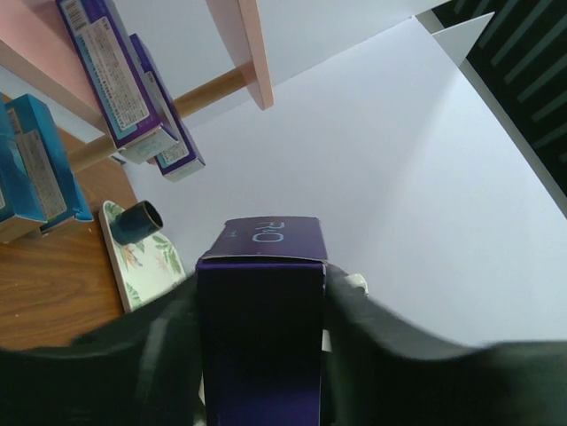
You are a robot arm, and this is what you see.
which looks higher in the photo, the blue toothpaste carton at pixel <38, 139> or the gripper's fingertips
The blue toothpaste carton at pixel <38, 139>.
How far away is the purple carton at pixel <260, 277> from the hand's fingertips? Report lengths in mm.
43 mm.
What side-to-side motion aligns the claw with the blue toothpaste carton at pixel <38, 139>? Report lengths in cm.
30.9 cm left.
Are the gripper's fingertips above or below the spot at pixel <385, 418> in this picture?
Above.
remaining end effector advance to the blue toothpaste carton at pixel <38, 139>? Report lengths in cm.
28.4 cm.
